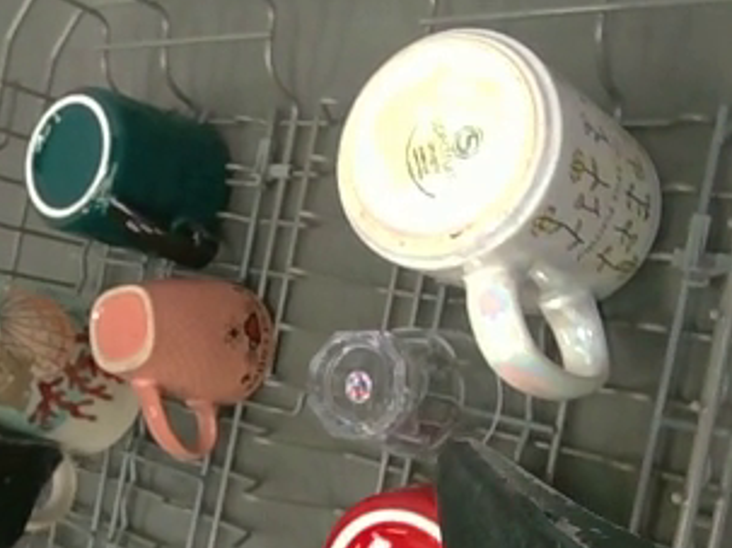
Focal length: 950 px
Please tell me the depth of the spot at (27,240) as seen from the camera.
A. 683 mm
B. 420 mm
A
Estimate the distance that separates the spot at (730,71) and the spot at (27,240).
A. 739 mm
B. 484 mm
B
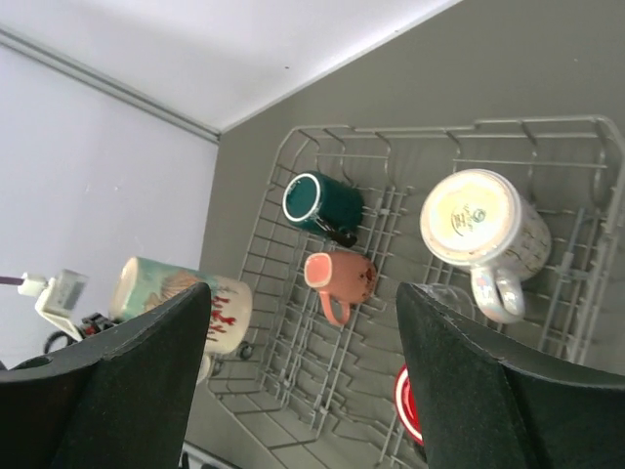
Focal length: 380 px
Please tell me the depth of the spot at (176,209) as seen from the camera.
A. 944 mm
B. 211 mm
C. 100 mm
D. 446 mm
A
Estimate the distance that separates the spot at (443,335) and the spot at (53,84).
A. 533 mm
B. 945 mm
B
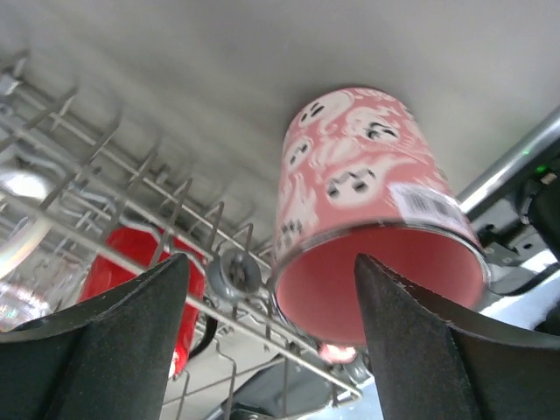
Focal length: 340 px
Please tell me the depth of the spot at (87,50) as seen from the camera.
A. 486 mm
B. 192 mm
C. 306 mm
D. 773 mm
B
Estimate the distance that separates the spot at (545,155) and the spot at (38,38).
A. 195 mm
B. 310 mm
B
